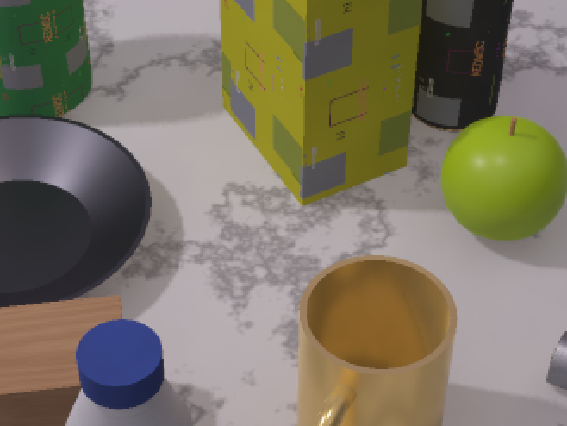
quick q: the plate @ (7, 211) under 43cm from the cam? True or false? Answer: False.
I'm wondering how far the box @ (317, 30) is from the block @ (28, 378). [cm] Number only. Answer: 21
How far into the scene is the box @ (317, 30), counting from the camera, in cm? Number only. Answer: 66
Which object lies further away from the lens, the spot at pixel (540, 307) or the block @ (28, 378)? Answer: spot at pixel (540, 307)
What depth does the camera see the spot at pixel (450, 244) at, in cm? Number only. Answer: 72
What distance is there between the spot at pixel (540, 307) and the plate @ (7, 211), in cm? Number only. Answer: 28
